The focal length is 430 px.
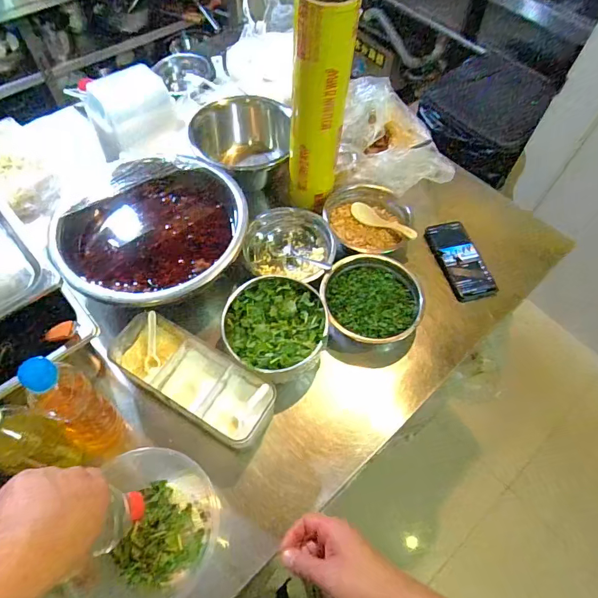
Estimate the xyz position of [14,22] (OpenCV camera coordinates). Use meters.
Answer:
(-1.078, -1.048, 1.619)

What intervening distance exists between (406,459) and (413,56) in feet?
6.13

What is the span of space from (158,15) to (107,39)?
0.841 feet

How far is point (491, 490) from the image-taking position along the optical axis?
1379 millimetres

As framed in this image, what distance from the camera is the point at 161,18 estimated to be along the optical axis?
1940mm

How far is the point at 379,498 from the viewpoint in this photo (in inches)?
61.81

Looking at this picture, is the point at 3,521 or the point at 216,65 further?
the point at 216,65

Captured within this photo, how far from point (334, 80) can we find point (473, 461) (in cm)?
126.0

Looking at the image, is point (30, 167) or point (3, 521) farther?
point (30, 167)

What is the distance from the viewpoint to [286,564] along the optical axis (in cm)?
45.2

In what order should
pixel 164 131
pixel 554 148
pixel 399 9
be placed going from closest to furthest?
pixel 164 131 → pixel 554 148 → pixel 399 9

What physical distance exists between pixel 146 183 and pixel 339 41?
0.41m

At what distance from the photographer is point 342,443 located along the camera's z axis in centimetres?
62.9

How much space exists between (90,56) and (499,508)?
238.9 centimetres

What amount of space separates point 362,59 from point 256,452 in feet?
7.58

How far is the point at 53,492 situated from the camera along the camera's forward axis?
36.0cm

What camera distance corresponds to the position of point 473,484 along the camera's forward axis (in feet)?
4.64

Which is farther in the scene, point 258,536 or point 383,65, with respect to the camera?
point 383,65

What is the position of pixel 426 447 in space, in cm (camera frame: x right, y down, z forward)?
(43.8, 50.9, 146.6)

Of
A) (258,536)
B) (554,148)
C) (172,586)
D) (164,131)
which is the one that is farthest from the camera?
(554,148)

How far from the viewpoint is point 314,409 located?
2.085 ft

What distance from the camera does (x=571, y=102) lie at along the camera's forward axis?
4.404 feet

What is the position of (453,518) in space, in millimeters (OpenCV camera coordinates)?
(545, 772, 1503)
